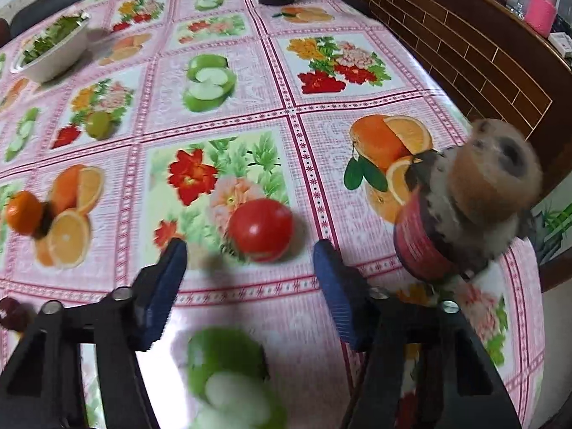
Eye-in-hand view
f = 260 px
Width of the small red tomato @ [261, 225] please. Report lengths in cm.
3.1 cm.
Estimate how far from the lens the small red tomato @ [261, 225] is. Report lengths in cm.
11.9 cm.
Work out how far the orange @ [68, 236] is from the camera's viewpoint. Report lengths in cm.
15.0 cm.
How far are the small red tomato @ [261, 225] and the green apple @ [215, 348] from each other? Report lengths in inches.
2.7 in.
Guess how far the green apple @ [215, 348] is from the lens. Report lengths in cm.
10.9 cm.
